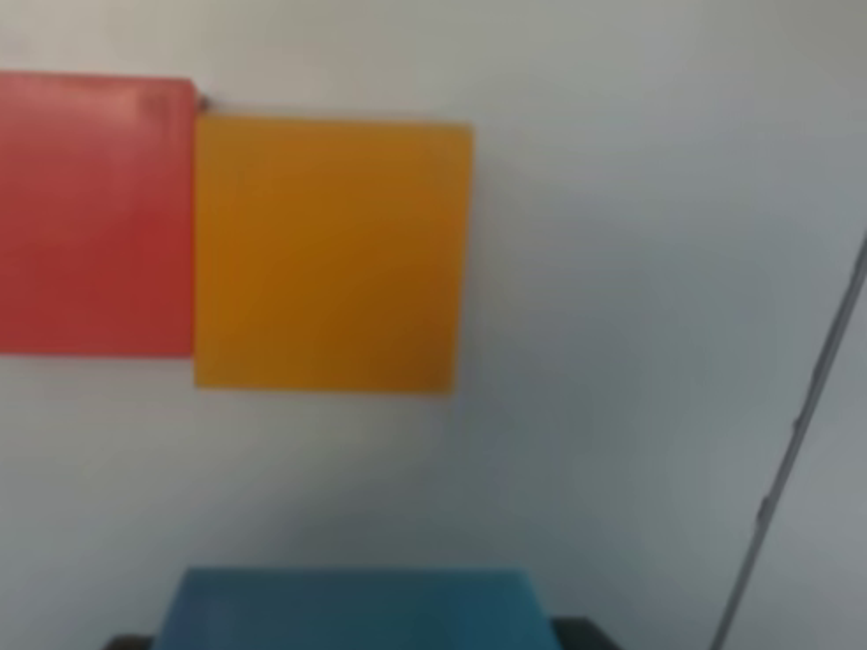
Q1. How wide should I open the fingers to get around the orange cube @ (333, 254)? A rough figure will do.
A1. The orange cube @ (333, 254) is roughly 4 cm across.

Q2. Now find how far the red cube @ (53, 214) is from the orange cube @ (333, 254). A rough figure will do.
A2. The direct distance between the orange cube @ (333, 254) and the red cube @ (53, 214) works out to 4 cm.

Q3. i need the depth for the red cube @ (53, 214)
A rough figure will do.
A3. The camera is separated from the red cube @ (53, 214) by 16 cm.

